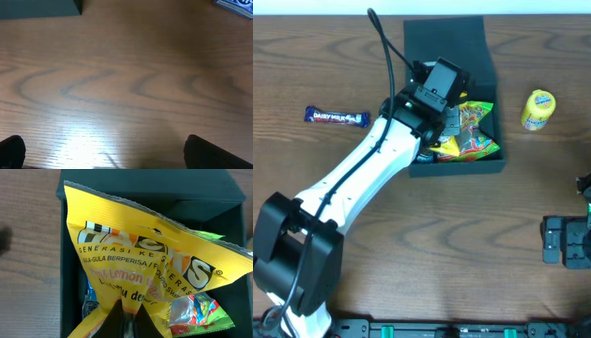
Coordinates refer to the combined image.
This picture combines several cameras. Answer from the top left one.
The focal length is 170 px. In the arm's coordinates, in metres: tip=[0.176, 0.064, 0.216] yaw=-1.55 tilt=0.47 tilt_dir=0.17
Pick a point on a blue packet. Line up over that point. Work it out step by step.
Blue packet: at (241, 3)
Going straight down, the gripper lands at: (111, 109)
Gap right in the image ≈ 0.221 m
Gap up in the image ≈ 0.185 m
Image right, in the arm's axes = (cos(yaw), sin(yaw)) = (cos(-1.55), sin(-1.55)) = (0.021, -1.000)
Image up, in the arm's axes = (-sin(yaw), cos(yaw)) = (1.000, 0.021)
Move = gap right × image right + gap up × image up = 0.221 × (0.021, -1.000) + 0.185 × (1.000, 0.021) = (0.190, -0.217) m
New position = tip + move = (0.176, 0.064) + (0.190, -0.217) = (0.366, -0.153) m
Length of the move = √(0.190² + (-0.217)²) = 0.288 m
Already lined up (within 0.02 m)? 0.288 ≥ 0.02, so no
